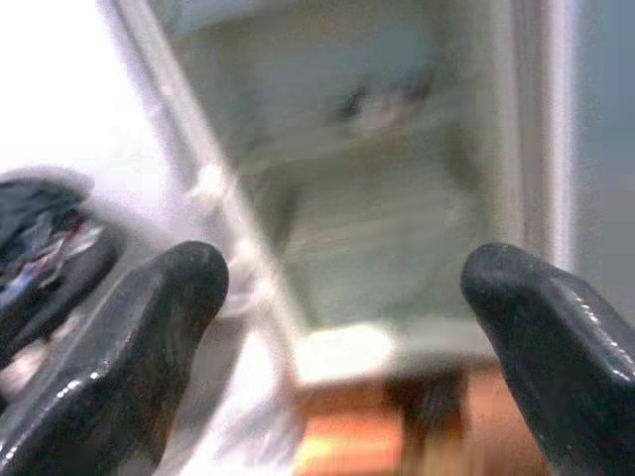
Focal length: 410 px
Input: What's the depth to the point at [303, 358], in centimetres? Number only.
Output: 79.6
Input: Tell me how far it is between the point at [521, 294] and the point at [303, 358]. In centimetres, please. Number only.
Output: 75.7
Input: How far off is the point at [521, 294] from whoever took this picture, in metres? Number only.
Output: 0.078
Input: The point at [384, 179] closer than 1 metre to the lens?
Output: yes
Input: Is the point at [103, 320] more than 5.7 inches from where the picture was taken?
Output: no
